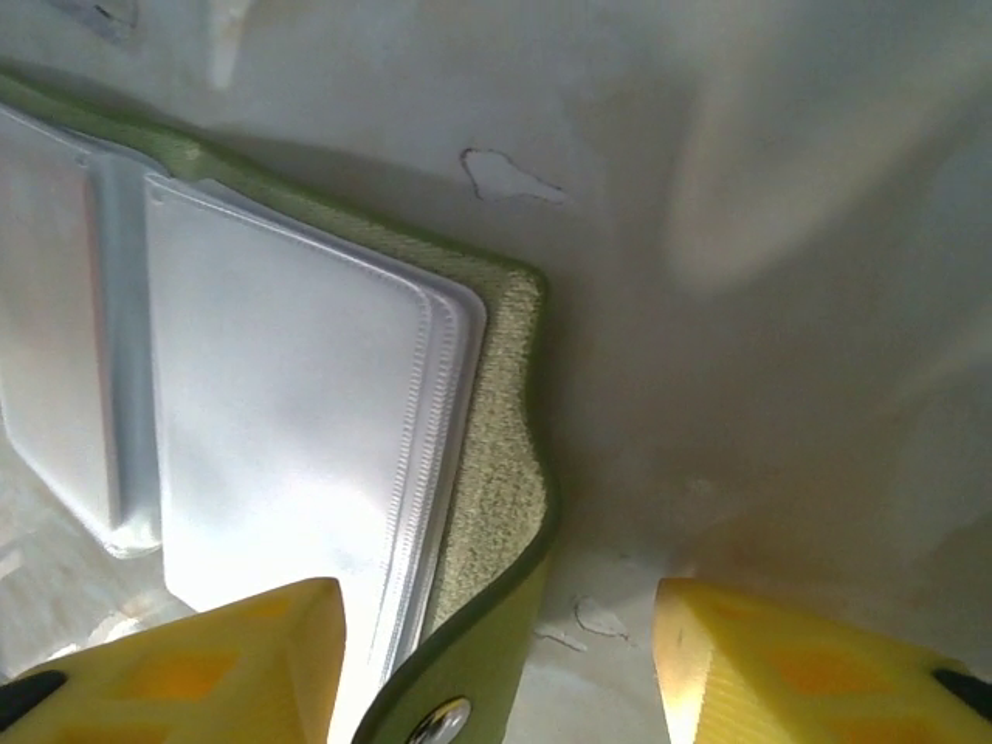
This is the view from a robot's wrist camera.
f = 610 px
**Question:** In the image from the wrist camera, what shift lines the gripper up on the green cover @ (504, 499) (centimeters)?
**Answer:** Right: 0.1 cm and up: 1.5 cm.

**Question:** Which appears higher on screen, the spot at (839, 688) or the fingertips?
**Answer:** The fingertips.

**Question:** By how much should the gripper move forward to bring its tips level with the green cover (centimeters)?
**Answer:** Roughly 0.7 cm.

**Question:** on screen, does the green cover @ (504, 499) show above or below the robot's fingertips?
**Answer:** Above.

